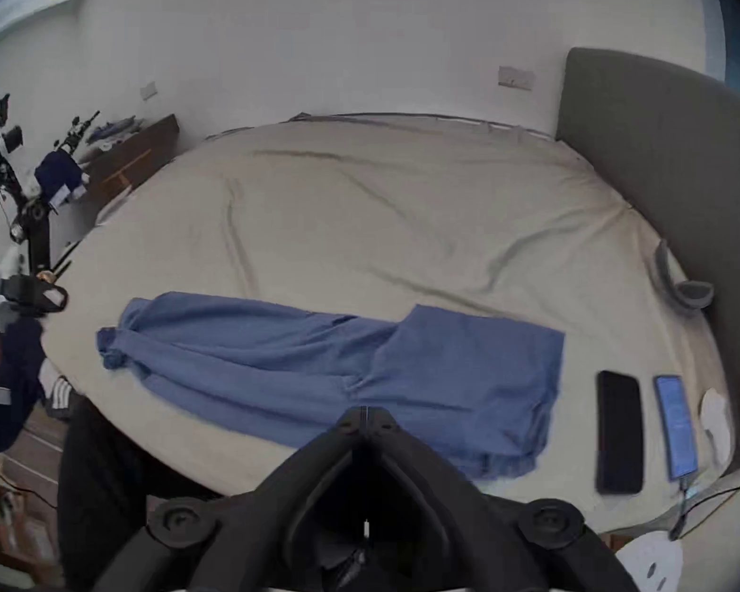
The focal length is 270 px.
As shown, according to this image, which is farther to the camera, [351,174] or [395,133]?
[395,133]

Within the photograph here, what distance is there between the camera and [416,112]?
113.9cm

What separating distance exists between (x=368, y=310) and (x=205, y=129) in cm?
180.8

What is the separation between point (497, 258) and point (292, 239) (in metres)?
0.352

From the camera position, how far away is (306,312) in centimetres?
34.0

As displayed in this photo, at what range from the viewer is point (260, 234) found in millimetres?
484

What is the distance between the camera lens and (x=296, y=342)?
304mm

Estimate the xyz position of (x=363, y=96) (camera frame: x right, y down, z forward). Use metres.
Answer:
(-0.031, -1.005, 1.118)

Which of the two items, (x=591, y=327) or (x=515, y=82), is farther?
(x=515, y=82)

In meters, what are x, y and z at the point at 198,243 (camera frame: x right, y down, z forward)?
(-0.363, -0.112, 0.490)

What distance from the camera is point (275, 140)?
945 mm

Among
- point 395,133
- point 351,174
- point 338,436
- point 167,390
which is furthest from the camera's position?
point 395,133

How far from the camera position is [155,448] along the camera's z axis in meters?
0.216

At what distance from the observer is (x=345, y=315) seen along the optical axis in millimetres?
332

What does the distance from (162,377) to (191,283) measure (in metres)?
0.189

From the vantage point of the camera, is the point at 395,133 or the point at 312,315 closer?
the point at 312,315

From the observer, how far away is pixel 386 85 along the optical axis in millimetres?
1055

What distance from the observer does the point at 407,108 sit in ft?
3.721

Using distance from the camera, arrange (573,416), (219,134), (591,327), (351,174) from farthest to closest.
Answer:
(219,134), (351,174), (591,327), (573,416)

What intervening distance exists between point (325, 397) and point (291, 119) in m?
1.488

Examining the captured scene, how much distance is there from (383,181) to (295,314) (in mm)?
408

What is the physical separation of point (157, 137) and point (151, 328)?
5.489 ft

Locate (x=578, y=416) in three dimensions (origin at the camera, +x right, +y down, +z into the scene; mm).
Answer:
(240, 138, 228)
